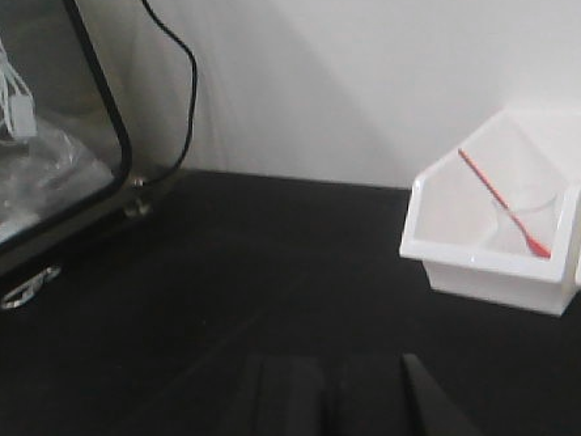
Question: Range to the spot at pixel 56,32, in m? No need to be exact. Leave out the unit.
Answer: 0.89

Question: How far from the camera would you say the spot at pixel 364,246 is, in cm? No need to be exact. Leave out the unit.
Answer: 73

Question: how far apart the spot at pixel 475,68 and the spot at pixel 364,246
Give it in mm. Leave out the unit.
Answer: 231

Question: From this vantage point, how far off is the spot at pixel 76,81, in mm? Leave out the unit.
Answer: 911

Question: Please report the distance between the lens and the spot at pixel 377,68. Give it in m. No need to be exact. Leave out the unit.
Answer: 0.79

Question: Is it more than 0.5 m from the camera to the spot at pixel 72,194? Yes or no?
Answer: yes

